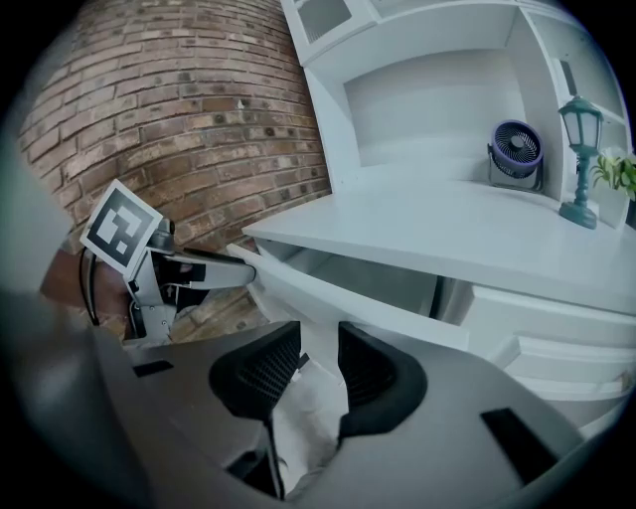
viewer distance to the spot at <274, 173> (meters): 0.499
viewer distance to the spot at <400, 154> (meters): 0.572
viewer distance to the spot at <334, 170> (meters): 0.513
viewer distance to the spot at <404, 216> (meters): 0.165
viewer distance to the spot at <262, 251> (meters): 0.367
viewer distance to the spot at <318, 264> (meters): 0.465
